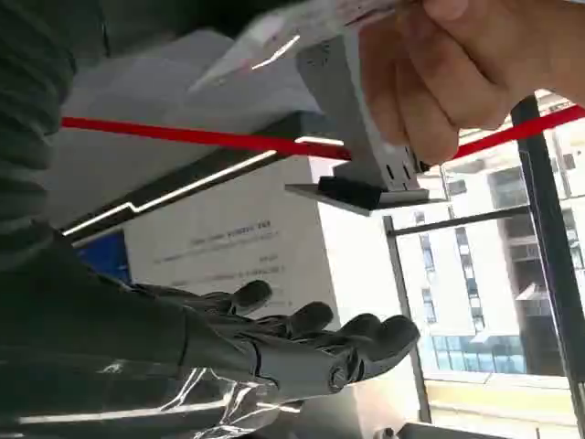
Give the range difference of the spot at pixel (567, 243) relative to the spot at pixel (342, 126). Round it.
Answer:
5 ft
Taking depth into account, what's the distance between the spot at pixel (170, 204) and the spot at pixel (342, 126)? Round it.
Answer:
12 ft
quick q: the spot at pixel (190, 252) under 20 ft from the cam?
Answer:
Yes
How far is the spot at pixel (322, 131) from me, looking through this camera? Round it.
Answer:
11 ft
